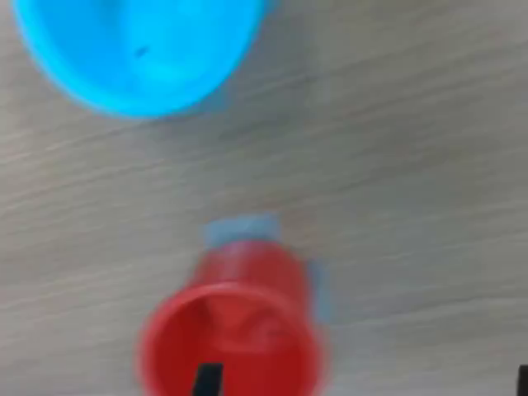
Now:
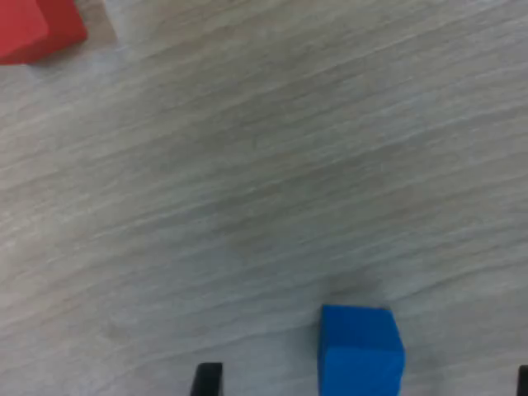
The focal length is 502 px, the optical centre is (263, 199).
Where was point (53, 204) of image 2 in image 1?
out of view
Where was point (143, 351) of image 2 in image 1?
out of view
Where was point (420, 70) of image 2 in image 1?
out of view
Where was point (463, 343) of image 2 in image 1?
out of view
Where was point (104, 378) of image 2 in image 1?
out of view
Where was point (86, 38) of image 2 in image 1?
out of view
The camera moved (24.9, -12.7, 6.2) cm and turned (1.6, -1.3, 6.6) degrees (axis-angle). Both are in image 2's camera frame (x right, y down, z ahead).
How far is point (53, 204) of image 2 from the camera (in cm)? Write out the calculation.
Same point in image 1: out of view, so can't triangulate
Depth by eye ≈ 18.2 cm
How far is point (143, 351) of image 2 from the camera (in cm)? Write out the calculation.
Same point in image 1: out of view, so can't triangulate
Depth by eye ≈ 19.8 cm
